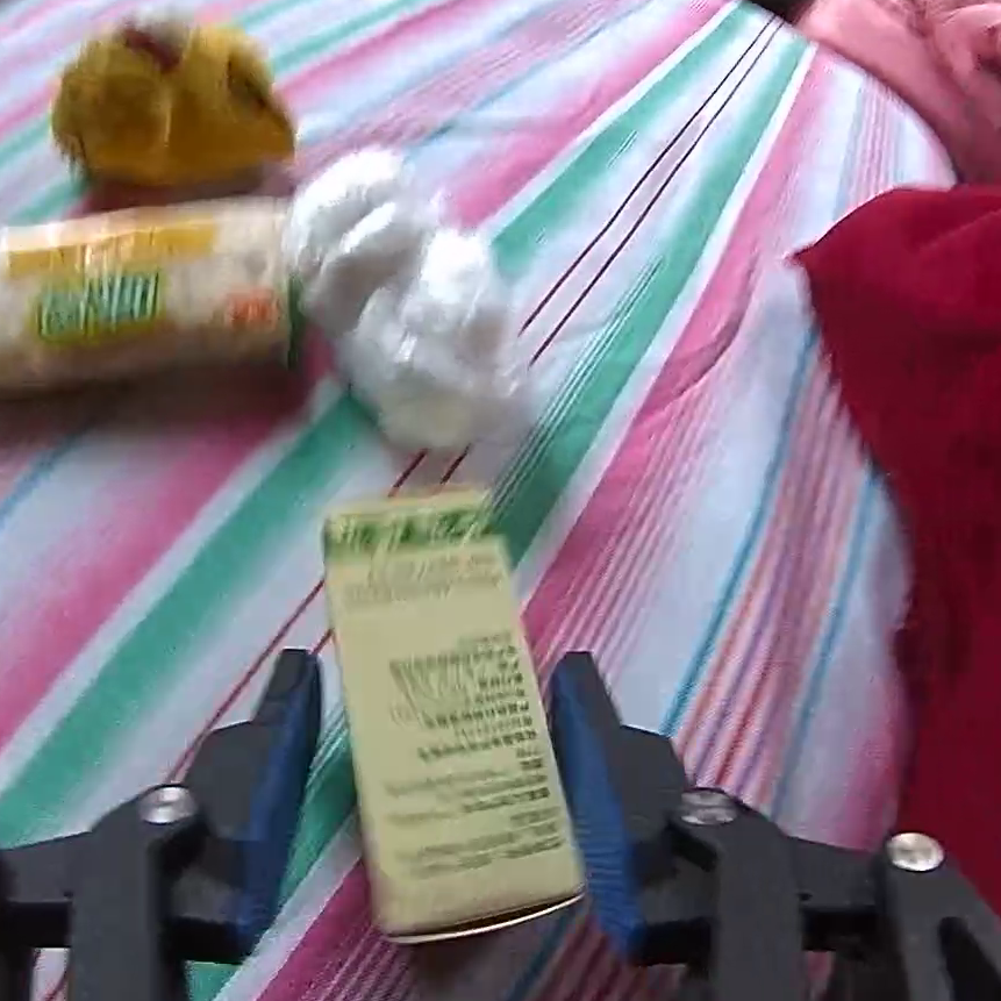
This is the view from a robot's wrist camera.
1. What's the grasp width for the pale green carton? Not visible? Then just say 'n/a'.
My estimate is 3.1 cm.
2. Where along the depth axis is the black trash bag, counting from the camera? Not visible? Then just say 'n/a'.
n/a
3. How much distance separates the camera from the crumpled white plastic bag? Not visible? Then just say 'n/a'.
Roughly 15.3 cm.
